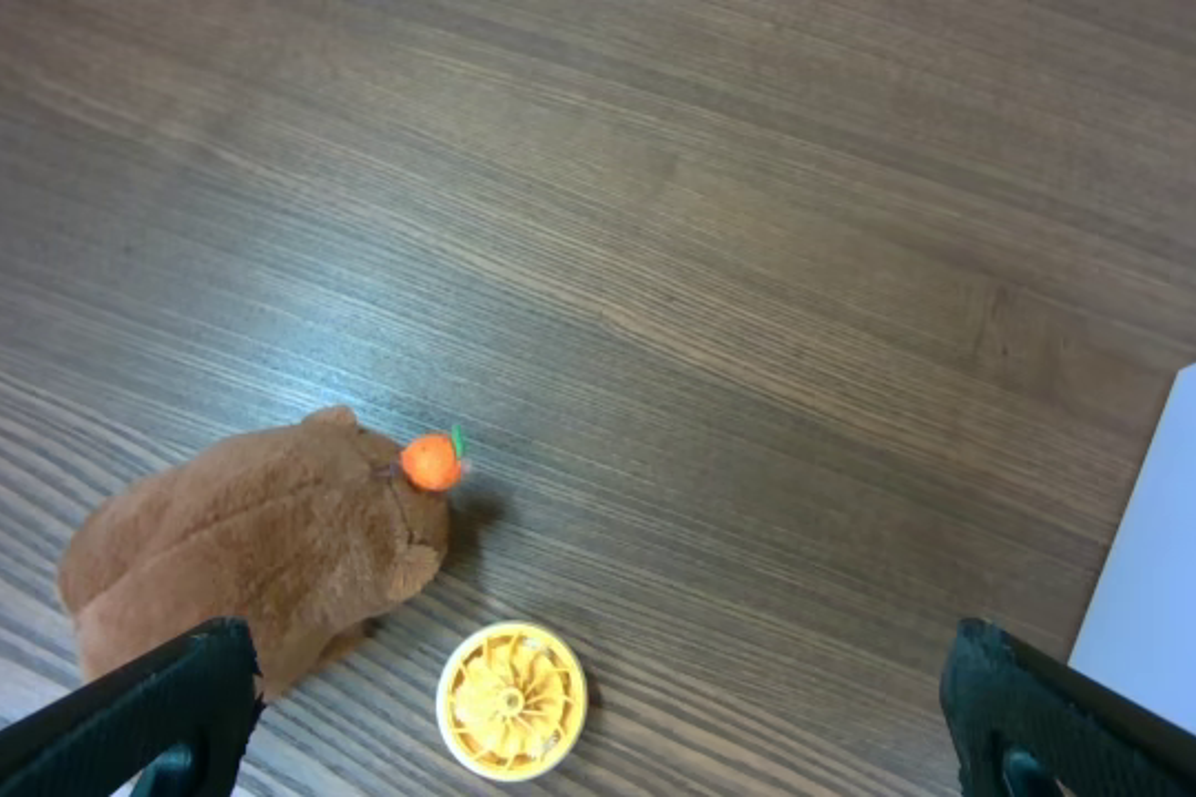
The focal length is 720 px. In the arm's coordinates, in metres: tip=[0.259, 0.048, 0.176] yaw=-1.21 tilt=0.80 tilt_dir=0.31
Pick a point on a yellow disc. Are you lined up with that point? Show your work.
Yellow disc: pixel (510, 698)
Where the gripper would land if lowered vertically: (571, 653)
Error right in the image ≈ -0.021 m
Error up in the image ≈ -0.015 m
Image right, in the arm's axes = (cos(yaw), sin(yaw)) = (cos(-1.21), sin(-1.21)) = (0.353, -0.936)
Image up, in the arm's axes = (-sin(yaw), cos(yaw)) = (0.936, 0.353)
Move = error right × image right + error up × image up = -0.021 × (0.353, -0.936) + (-0.015) × (0.936, 0.353) = (-0.021, 0.014) m
New position = tip + move = (0.259, 0.048) + (-0.021, 0.014) = (0.238, 0.062) m
Length of the move = √((-0.021)² + 0.014²) = 0.025 m
Lined up (within 0.02 m)? 0.025 ≥ 0.02, so no
